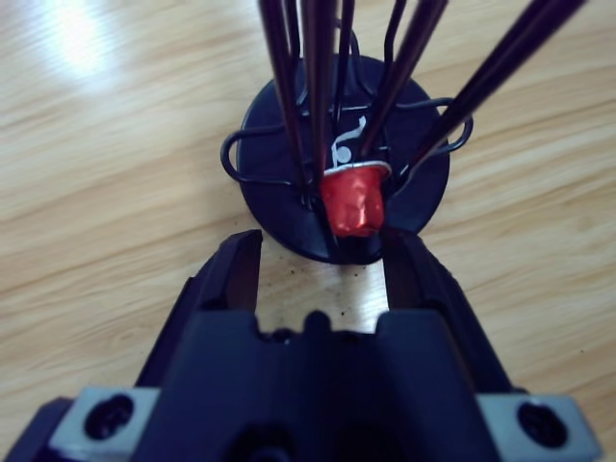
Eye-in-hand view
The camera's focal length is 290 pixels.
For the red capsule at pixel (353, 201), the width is 25 mm.
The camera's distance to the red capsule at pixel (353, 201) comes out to 112 mm.
